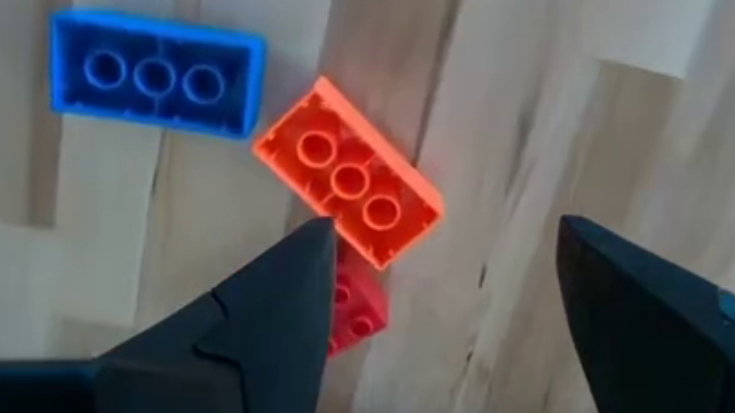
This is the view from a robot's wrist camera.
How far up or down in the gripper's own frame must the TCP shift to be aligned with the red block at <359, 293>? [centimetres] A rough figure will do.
8 centimetres down.

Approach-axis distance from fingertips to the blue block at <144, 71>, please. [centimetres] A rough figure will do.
About 9 centimetres.

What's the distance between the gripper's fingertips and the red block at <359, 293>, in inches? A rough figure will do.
About 5 inches.

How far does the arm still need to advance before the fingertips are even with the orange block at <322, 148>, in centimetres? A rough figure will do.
About 10 centimetres.

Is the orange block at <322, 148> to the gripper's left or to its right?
Left.

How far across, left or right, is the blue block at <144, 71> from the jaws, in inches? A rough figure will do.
4 inches to the left.

